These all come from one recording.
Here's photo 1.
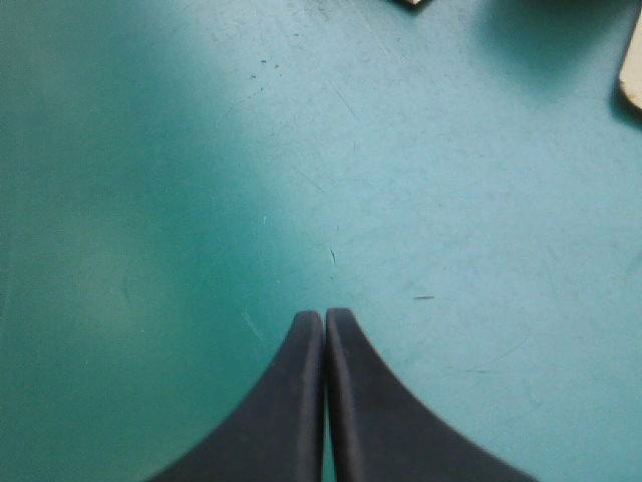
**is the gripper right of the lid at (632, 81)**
Nope

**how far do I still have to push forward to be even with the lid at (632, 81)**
About 18.8 centimeters, forward only.

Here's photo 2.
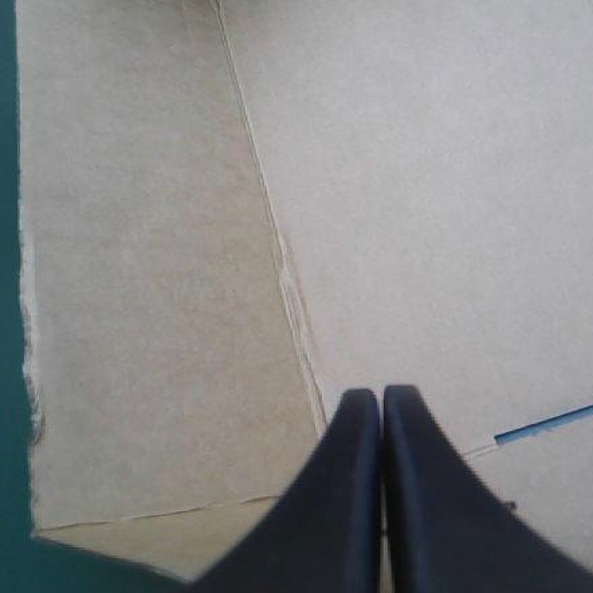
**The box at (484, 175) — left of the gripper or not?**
Nope

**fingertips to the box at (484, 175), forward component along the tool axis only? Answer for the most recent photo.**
Around 18.2 centimeters to go.

